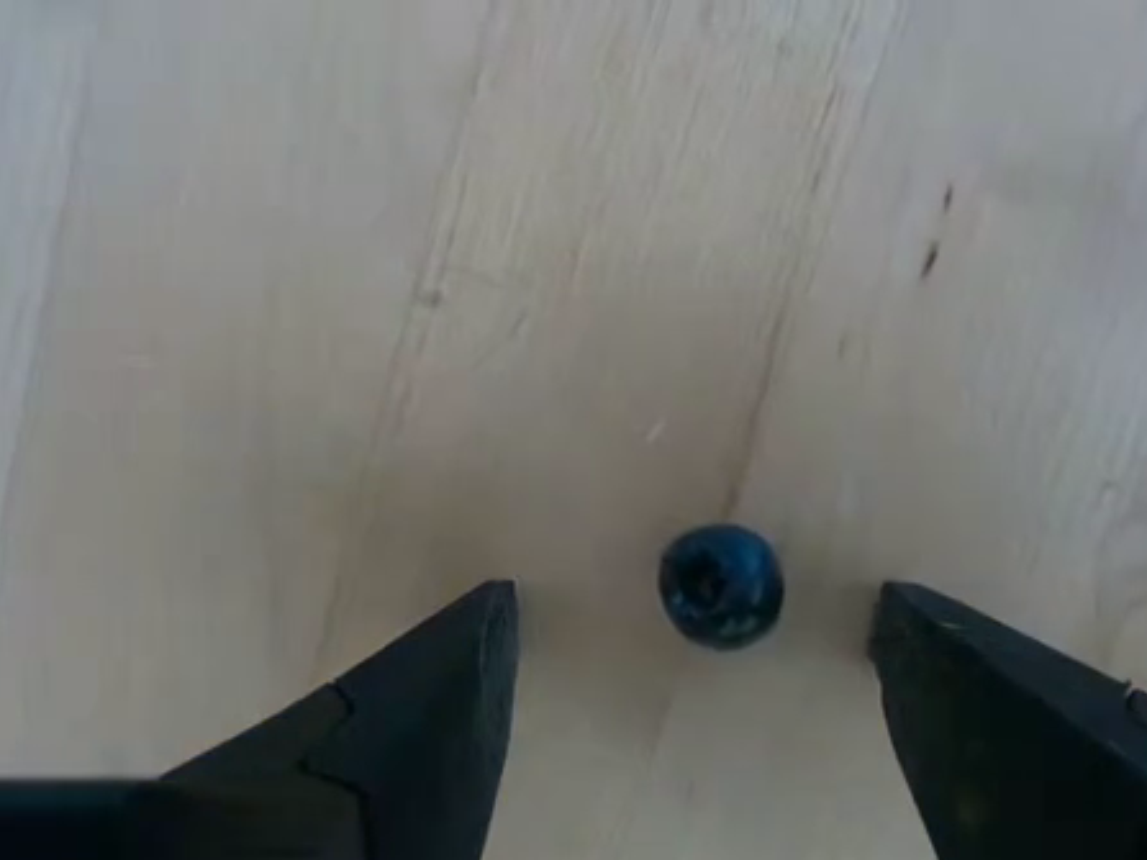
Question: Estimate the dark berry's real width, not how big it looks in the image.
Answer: 1.5 cm

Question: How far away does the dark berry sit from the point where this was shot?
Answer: 10.3 cm

